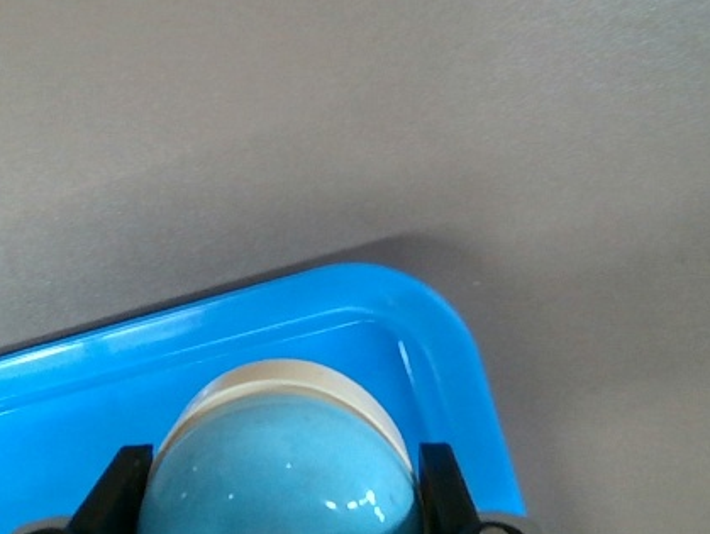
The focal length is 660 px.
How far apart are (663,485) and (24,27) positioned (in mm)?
265

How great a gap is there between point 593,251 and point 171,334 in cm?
13.4

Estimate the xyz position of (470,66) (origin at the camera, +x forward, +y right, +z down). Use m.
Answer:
(0.203, 0.036, -0.062)

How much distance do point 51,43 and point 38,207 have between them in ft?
0.190

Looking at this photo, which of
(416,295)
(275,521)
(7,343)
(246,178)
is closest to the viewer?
(275,521)

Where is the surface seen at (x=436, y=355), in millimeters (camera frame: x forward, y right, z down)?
(192, 23, 25)

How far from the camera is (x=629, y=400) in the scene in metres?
0.219

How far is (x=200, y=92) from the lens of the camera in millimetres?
214

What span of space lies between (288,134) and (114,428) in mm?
125

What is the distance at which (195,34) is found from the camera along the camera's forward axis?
0.211m

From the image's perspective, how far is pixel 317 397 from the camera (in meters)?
0.137

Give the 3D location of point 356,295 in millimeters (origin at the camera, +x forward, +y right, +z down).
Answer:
(189, 0, 8)

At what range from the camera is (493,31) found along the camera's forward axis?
20.0 centimetres

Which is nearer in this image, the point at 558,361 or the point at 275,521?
the point at 275,521

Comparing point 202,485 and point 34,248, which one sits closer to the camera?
point 202,485

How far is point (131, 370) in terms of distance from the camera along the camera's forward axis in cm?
23.1

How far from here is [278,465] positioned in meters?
0.121

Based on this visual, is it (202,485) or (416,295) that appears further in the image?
(416,295)

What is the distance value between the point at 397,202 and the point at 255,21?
0.075m

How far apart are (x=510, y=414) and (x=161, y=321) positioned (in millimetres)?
119

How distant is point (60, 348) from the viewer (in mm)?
204

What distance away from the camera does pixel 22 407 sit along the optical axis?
0.242 m

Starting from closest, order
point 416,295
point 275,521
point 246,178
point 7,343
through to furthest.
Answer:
1. point 275,521
2. point 416,295
3. point 246,178
4. point 7,343
